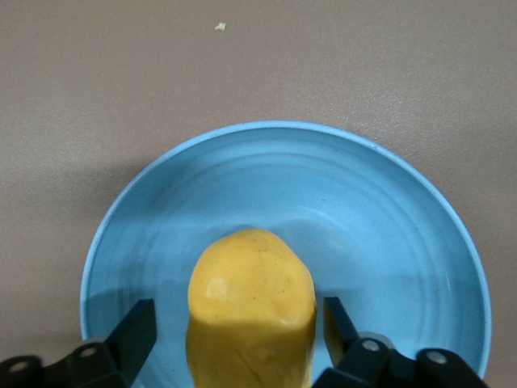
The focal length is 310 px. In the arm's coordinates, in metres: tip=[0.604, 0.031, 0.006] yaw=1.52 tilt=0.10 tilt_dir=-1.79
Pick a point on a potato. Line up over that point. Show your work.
Potato: pixel (251, 311)
Going straight down, the gripper lands at: (239, 309)
Gap right in the picture: about 0.011 m
Gap up in the picture: about 0.019 m
Picture right, in the arm's axes = (cos(yaw), sin(yaw)) = (cos(1.52), sin(1.52)) = (0.051, 0.999)
Picture up, in the arm's axes = (-sin(yaw), cos(yaw)) = (-0.999, 0.051)
Move = gap right * picture right + gap up * picture up = 0.011 * (0.051, 0.999) + 0.019 * (-0.999, 0.051) = (-0.018, 0.012) m
Target = tip + move = (0.604, 0.031) + (-0.018, 0.012) = (0.586, 0.043) m
Length of the move = sqrt((-0.018)^2 + 0.012^2) = 0.022 m
Lined up before the move (within 0.02 m)? 0.022 >= 0.02, so no
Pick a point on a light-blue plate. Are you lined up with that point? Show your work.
Light-blue plate: pixel (380, 217)
Going straight down, the gripper lands at: (239, 309)
Gap right in the picture: about 0.071 m
Gap up in the picture: about 0.049 m
Picture right, in the arm's axes = (cos(yaw), sin(yaw)) = (cos(1.52), sin(1.52)) = (0.051, 0.999)
Picture up, in the arm's axes = (-sin(yaw), cos(yaw)) = (-0.999, 0.051)
Move = gap right * picture right + gap up * picture up = 0.071 * (0.051, 0.999) + 0.049 * (-0.999, 0.051) = (-0.045, 0.073) m
Target = tip + move = (0.604, 0.031) + (-0.045, 0.073) = (0.559, 0.104) m
Length of the move = sqrt((-0.045)^2 + 0.073^2) = 0.086 m
Lined up (within 0.02 m)? 0.086 >= 0.02, so no
